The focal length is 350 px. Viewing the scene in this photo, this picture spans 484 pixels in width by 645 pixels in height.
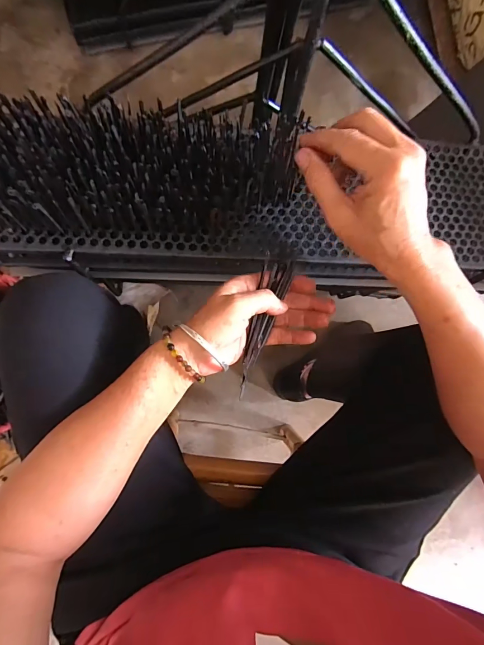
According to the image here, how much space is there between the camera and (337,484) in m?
0.411

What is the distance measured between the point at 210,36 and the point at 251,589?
0.935 meters

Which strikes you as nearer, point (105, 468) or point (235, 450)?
point (105, 468)

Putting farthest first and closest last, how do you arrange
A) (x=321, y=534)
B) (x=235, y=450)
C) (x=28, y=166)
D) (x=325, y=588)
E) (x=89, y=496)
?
1. (x=235, y=450)
2. (x=321, y=534)
3. (x=28, y=166)
4. (x=89, y=496)
5. (x=325, y=588)

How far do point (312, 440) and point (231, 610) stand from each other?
24.7cm

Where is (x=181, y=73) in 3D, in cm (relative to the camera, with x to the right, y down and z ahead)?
(-13.2, -52.9, 79.4)

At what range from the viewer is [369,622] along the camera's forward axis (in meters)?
0.213

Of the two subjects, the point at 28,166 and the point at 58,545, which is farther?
the point at 28,166

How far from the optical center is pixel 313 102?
0.875m

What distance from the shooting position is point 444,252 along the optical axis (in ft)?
0.921

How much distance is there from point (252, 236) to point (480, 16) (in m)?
0.674

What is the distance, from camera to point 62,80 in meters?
0.762

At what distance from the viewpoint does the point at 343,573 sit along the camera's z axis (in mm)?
248

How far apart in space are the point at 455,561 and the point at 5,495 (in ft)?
3.196

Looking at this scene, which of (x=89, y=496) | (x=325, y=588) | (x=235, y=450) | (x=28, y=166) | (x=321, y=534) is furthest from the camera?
(x=235, y=450)

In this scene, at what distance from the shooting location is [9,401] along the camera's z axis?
0.314 meters

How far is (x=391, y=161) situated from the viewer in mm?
239

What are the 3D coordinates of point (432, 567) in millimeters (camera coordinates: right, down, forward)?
(463, 600, 792)

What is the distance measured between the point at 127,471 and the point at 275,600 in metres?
0.156

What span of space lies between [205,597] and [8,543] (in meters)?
0.149

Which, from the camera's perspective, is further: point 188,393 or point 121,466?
point 188,393

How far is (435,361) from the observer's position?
12.13 inches

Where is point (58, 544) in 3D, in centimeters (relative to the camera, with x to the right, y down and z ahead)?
(-14.4, 17.5, 25.6)
